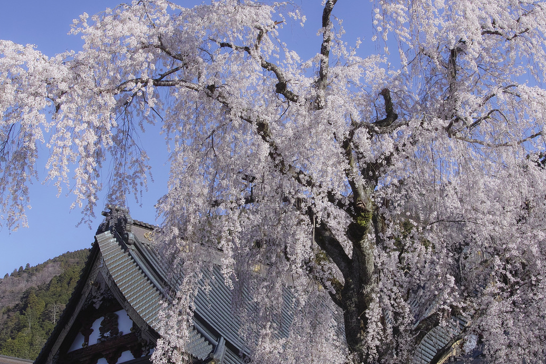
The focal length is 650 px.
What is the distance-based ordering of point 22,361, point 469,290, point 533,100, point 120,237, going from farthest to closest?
point 22,361 → point 120,237 → point 469,290 → point 533,100

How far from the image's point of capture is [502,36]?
8007 millimetres

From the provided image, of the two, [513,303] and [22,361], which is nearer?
[513,303]

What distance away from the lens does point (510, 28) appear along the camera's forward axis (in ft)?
26.1

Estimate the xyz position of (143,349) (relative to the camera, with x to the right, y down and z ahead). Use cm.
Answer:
(-269, 345, 1373)

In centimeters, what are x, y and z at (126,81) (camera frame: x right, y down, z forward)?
(-178, -123, 785)

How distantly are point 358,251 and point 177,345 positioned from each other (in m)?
2.46

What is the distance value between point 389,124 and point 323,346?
305 centimetres

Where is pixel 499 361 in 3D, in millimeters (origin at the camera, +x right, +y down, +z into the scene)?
(2915, 2288, 8566)

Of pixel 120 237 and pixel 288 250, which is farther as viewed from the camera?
pixel 120 237

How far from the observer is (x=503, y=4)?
8065 mm

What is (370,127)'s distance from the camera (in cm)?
826

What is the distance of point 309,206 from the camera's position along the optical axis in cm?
777

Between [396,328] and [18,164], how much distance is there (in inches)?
192

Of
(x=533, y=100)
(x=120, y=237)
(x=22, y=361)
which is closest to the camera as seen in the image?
(x=533, y=100)

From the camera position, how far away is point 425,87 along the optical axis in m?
8.06

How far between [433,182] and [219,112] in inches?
114

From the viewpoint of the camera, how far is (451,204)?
842 cm

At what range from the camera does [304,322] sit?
9.02m

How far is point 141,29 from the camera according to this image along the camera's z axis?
7.77m

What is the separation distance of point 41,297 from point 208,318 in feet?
150

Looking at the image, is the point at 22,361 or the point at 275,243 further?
the point at 22,361

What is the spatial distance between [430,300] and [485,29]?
12.5 feet
